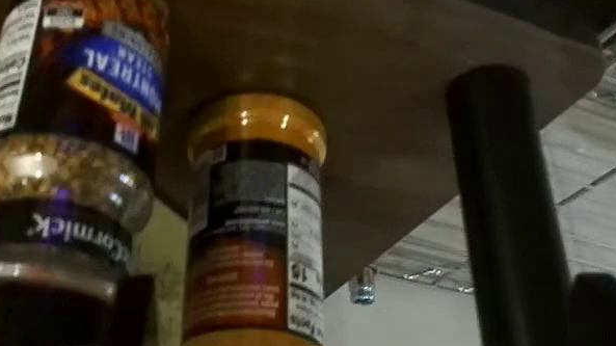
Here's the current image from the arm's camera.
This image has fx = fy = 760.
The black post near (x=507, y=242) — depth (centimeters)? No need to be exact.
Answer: Somewhere near 24 centimeters.
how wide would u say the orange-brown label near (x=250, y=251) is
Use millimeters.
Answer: 48 millimeters or so.
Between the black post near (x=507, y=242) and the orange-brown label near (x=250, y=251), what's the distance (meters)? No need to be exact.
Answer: Just about 0.08 meters.
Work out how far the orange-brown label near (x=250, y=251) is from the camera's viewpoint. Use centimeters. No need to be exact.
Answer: I'd estimate 27 centimeters.
